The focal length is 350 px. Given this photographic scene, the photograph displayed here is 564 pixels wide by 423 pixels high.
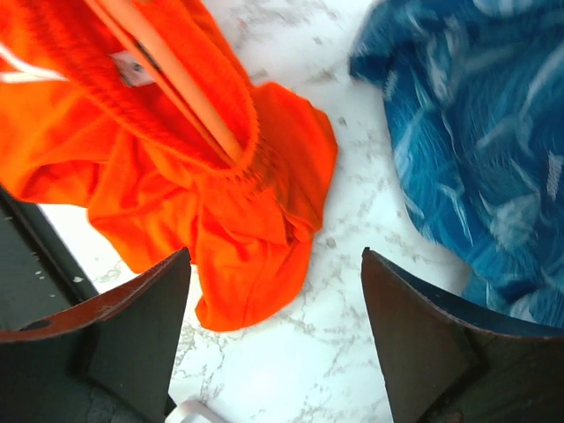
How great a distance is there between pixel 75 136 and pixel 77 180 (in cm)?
4.2

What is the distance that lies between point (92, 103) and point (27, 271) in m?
0.172

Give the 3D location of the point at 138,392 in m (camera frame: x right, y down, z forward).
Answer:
(-0.039, 0.049, 0.093)

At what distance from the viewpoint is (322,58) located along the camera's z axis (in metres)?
0.350

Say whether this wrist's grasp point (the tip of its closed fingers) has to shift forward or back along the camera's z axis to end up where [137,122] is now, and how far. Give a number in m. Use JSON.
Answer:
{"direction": "forward", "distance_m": 0.078}

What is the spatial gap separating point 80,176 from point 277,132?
0.600ft

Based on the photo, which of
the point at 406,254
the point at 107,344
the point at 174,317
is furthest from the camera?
the point at 406,254

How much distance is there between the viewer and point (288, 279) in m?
0.340

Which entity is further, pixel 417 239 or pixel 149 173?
pixel 417 239

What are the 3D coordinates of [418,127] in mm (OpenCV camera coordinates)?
(128, -79, 318)

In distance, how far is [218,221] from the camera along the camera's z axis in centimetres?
31.4

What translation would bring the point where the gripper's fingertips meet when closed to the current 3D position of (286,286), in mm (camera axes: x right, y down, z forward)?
(8, 53, 193)

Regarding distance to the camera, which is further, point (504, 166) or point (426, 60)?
point (426, 60)

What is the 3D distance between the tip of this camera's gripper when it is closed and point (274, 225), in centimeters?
16.1

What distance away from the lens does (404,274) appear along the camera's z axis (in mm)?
114

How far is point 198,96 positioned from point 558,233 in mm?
213

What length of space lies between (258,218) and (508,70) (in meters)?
0.208

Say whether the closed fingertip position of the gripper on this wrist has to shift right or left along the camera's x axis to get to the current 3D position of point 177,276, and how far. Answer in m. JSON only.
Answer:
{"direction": "left", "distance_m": 0.037}

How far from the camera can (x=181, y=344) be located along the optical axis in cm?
35.5

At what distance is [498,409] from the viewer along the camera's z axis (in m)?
0.061

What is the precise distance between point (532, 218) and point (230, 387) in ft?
1.049

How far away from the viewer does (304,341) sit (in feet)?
1.229

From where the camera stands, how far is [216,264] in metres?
0.329

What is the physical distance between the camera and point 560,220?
18.2cm

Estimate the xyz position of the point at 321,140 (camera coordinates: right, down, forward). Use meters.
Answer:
(0.038, -0.068, 0.324)

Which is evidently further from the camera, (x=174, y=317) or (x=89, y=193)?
(x=89, y=193)

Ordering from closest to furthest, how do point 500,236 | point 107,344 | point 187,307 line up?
point 107,344
point 500,236
point 187,307
